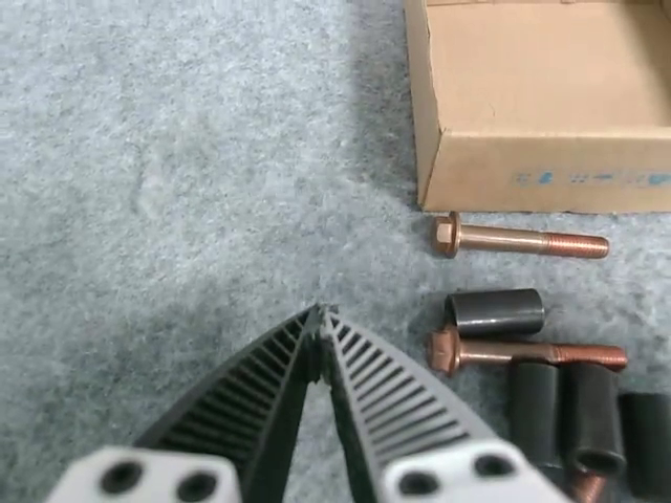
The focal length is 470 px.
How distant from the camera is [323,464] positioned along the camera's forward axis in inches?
6.57

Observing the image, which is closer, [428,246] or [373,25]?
[428,246]

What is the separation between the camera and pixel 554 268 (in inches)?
7.91

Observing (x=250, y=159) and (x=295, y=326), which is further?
(x=250, y=159)

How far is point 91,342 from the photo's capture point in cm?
18.9

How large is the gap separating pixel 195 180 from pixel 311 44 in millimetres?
108

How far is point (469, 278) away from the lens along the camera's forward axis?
199mm

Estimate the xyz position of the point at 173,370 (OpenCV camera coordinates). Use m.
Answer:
(-0.063, 0.046, 0.183)

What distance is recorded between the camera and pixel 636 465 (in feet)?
0.521

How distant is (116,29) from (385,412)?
0.283m

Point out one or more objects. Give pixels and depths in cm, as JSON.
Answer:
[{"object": "box-side bolt", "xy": [519, 239], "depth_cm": 19.9}]

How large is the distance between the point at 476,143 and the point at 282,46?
148mm

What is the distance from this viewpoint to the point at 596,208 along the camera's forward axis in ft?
0.671

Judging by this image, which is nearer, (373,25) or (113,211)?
(113,211)

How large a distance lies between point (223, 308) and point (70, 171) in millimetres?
108

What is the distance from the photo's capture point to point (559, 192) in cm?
19.5

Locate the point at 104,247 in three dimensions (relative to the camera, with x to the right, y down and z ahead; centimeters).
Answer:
(-10.2, -0.2, 20.9)

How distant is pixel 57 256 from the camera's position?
20.7cm
